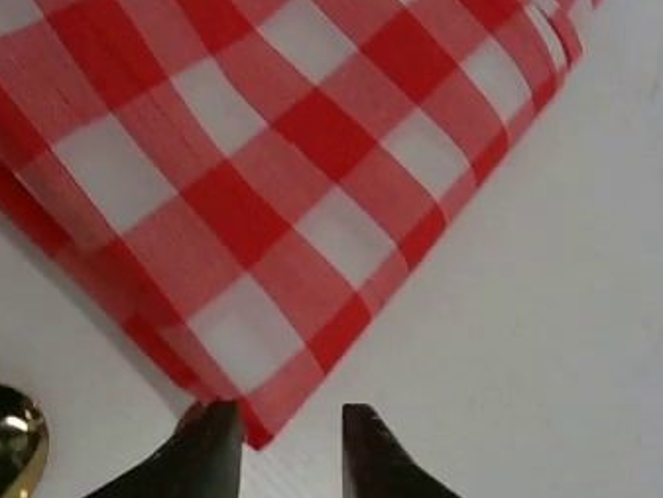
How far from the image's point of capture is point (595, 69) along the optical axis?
415 mm

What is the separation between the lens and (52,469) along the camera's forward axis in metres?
0.257

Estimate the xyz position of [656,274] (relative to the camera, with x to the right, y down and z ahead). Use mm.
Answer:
(169, 13, 400)

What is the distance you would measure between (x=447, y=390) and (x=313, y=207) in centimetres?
10.8

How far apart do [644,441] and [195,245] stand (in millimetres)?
254

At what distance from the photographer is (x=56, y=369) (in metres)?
0.266

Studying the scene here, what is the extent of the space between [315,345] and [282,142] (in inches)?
2.99

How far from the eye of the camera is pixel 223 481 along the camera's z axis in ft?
0.415

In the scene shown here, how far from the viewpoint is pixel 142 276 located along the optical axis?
0.776ft

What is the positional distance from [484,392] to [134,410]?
6.06 inches

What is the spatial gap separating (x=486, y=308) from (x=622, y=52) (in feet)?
0.577

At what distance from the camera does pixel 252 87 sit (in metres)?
0.291

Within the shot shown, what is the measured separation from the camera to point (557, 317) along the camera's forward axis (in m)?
0.366

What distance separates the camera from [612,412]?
1.205 ft

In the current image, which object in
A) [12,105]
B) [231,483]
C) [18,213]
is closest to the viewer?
[231,483]

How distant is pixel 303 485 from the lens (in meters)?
0.293

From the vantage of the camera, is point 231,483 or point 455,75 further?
point 455,75

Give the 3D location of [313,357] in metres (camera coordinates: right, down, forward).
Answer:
(-0.006, 0.037, 0.260)

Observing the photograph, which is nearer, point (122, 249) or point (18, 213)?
point (122, 249)

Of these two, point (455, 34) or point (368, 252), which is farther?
point (455, 34)

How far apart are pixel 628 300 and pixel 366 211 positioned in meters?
0.174

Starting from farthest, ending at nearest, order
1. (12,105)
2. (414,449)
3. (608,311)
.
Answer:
1. (608,311)
2. (414,449)
3. (12,105)

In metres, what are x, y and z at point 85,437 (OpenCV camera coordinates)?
(-0.086, 0.066, 0.264)
